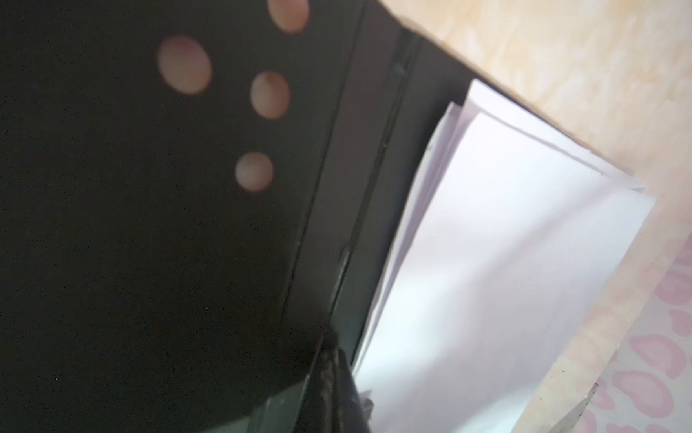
Input: what's the real distance point column 558, row 220 to the files at column 492, row 264
Report lengths in cm. Round it.
Output: 5 cm
Input: Checking: how far is the files at column 492, row 264 from my camera right now (cm)? Round it.
Output: 12 cm
Input: Relative to the camera, is point column 371, row 404 nearer than point column 401, row 259?
Output: nope
Input: Need depth of point column 424, row 325 from the camera. Report lengths in cm. Round it.
Output: 11 cm
Input: Now find how far point column 625, row 240 is from point column 401, row 259. Report lengths in cm. Round it.
Output: 23 cm
